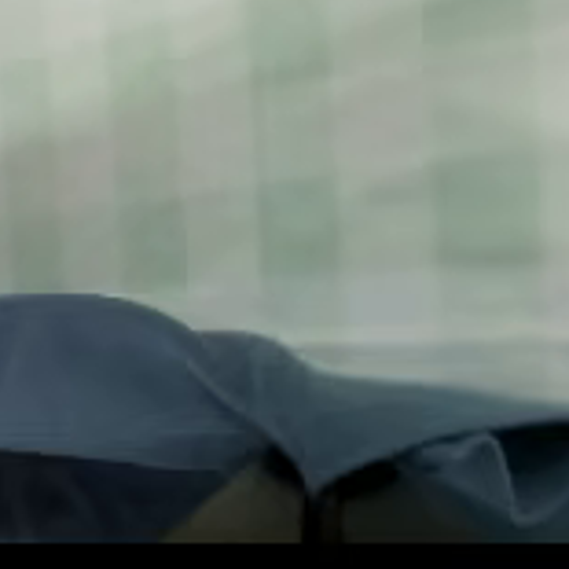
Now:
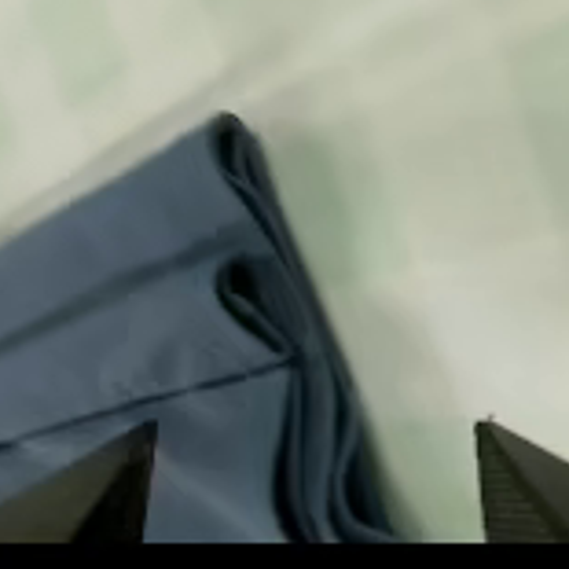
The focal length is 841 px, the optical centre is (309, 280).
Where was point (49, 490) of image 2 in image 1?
on the gripper
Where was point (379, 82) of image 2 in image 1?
out of view
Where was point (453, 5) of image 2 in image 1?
out of view
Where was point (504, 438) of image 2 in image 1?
on the gripper
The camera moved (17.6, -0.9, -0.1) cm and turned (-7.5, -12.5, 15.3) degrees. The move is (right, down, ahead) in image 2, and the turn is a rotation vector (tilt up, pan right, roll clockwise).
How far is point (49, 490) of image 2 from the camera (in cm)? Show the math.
In image 1: it moves with the camera, so can't triangulate
Depth by eye ≈ 15.1 cm
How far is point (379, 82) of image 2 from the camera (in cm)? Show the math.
In image 1: out of view, so can't triangulate
Depth by eye ≈ 21.0 cm
